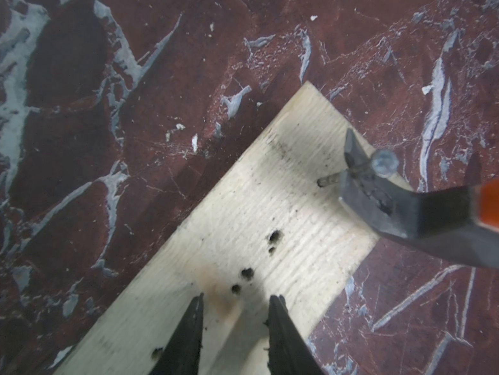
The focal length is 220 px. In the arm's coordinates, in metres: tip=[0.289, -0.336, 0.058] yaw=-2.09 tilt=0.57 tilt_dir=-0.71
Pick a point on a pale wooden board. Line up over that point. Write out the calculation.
Pale wooden board: pixel (260, 224)
Spot straight below the gripper: (234, 301)
Gap right in the image ~ 0.013 m
Gap up in the image ~ 0.032 m
Image right, in the arm's axes = (cos(yaw), sin(yaw)) = (cos(-2.09), sin(-2.09)) = (-0.496, -0.868)
Image up, in the arm's axes = (-sin(yaw), cos(yaw)) = (0.868, -0.496)
Move = gap right * image right + gap up * image up = 0.013 * (-0.496, -0.868) + 0.032 * (0.868, -0.496) = (0.021, -0.027) m
New position = tip + move = (0.289, -0.336) + (0.021, -0.027) = (0.310, -0.363) m
Length of the move = sqrt(0.021**2 + (-0.027)**2) = 0.034 m
Lined up to begin with (within 0.02 m)? 0.034 >= 0.02, so no
